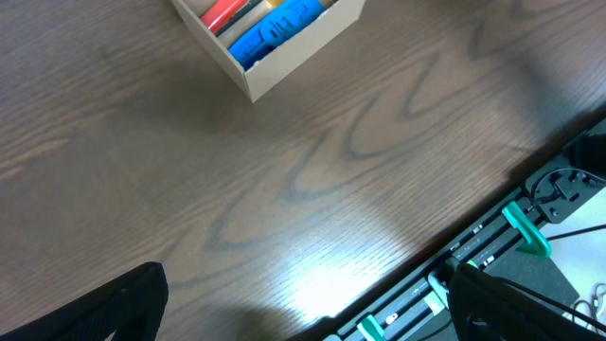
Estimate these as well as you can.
### distance camera the surface at column 58, row 93
A) 97.7cm B) 39.5cm C) 25.1cm D) 62.1cm
B

### The surface at column 215, row 128 is how far from the camera?
A) 62.5cm B) 40.2cm
B

### If I'm looking through this camera, how far away is the surface at column 396, row 156?
A) 10.6cm B) 20.9cm C) 41.2cm D) 81.2cm
C

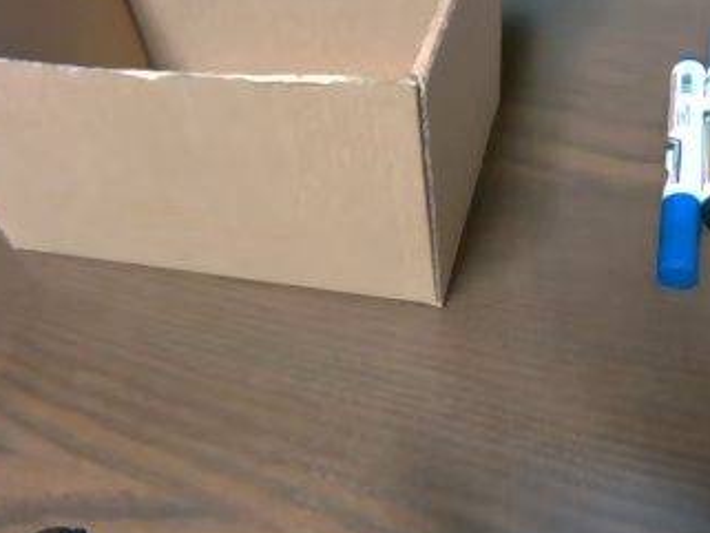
### distance camera the surface at column 21, row 253
A) 7.1cm B) 15.2cm C) 32.6cm
C

### The surface at column 693, row 144 is how far from the camera?
A) 46.1cm B) 28.9cm
B

### If I'm looking through this camera, how far away is the surface at column 680, row 423?
A) 22.2cm B) 38.0cm C) 65.0cm
A

